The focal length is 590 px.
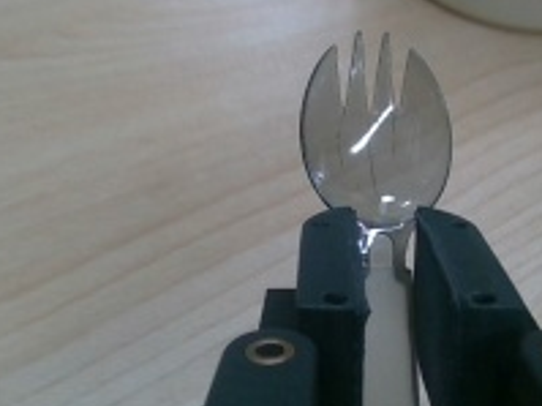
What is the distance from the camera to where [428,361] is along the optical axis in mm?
87

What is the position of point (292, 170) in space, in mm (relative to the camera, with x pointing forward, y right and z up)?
(206, 8, 11)

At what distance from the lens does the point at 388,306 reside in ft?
0.319

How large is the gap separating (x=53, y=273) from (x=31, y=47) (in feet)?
0.331

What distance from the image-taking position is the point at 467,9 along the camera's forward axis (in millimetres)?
260

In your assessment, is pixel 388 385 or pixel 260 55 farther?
pixel 260 55

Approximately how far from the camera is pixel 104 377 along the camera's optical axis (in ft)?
0.525

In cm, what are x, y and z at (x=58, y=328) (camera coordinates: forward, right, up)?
(16.8, -5.9, -3.5)

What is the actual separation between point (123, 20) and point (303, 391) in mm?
215

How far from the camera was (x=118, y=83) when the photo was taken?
0.225 metres

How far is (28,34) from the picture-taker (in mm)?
238

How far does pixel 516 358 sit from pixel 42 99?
192 millimetres

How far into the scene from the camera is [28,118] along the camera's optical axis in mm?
212

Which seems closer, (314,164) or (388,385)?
(388,385)

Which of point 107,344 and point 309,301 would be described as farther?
point 107,344

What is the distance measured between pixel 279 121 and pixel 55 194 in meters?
0.081

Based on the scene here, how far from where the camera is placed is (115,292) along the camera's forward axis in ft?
0.574

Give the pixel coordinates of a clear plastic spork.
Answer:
(374, 145)
